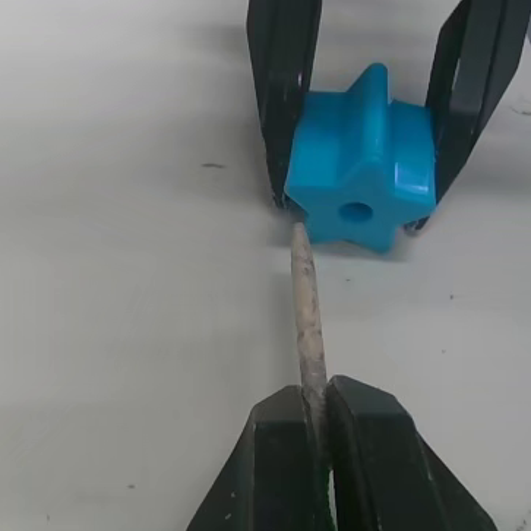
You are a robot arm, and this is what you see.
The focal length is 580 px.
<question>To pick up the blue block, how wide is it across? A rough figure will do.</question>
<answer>3 centimetres.</answer>
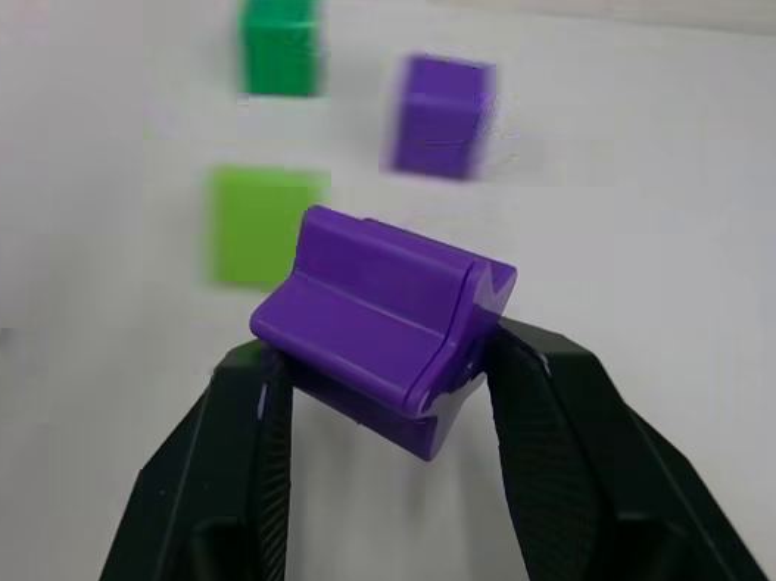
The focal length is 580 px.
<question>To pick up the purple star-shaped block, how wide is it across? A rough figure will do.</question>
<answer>3 centimetres.</answer>
